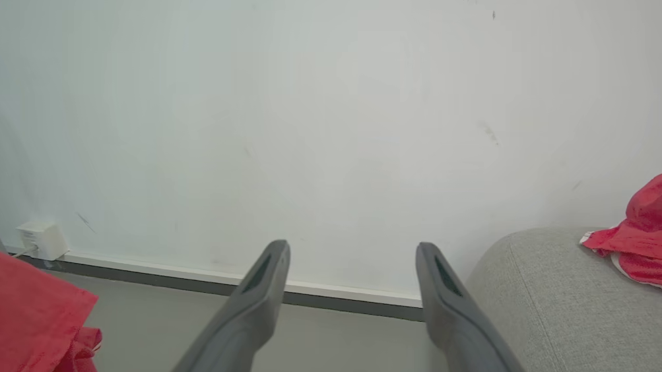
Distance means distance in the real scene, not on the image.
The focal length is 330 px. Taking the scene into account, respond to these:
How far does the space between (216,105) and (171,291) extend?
50.6 cm

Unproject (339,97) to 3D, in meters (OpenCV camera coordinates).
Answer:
(0.014, -0.146, 0.555)

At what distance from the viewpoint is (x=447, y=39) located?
48.5 centimetres

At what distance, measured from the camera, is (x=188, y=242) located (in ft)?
2.50

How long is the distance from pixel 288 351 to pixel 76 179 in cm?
62.6

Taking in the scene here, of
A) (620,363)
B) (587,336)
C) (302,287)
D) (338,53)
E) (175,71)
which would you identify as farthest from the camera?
(302,287)

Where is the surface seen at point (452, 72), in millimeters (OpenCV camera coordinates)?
(185, -172, 498)

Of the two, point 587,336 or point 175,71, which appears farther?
point 175,71

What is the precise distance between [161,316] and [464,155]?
749 mm

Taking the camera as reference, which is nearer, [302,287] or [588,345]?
[588,345]

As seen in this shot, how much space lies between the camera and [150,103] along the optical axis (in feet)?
2.13

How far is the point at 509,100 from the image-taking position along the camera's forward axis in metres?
0.49

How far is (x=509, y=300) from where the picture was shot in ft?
1.07

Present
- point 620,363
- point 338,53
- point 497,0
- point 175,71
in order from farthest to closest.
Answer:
point 175,71 → point 338,53 → point 497,0 → point 620,363

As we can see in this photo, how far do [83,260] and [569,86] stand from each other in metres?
1.14

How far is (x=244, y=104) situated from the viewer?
0.60 metres

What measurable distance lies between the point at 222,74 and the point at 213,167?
0.582 ft

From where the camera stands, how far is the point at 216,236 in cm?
73.3

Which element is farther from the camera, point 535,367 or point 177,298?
point 177,298

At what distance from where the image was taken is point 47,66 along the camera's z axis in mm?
675

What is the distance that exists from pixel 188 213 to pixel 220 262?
5.28 inches

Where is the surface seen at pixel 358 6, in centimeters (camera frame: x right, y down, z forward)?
(4.0, -26.2, 50.1)

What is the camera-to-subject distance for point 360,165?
0.59 m
